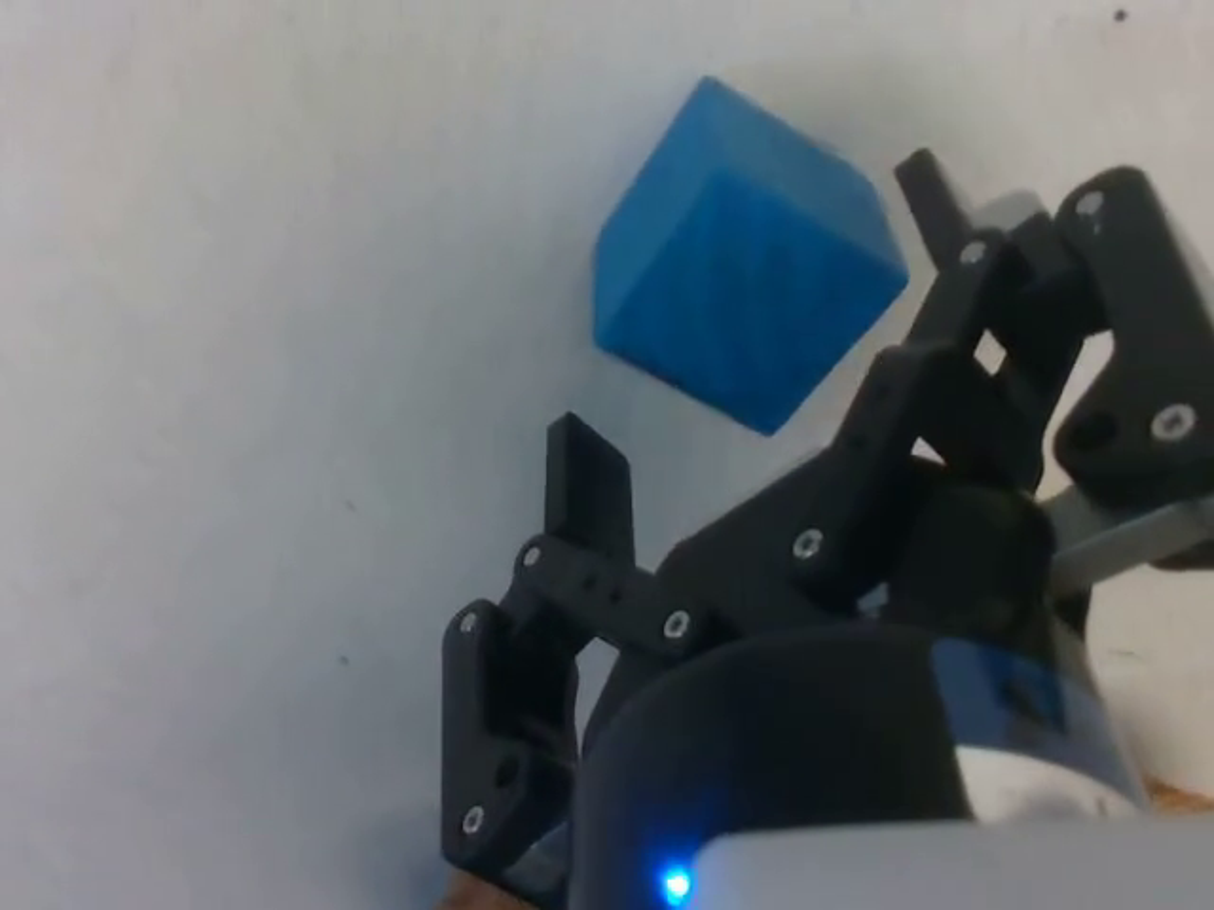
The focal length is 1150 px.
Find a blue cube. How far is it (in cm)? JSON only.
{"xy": [744, 283], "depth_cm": 23.9}
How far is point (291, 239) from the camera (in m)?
0.291
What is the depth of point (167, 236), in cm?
29.1
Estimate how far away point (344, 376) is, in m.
0.316
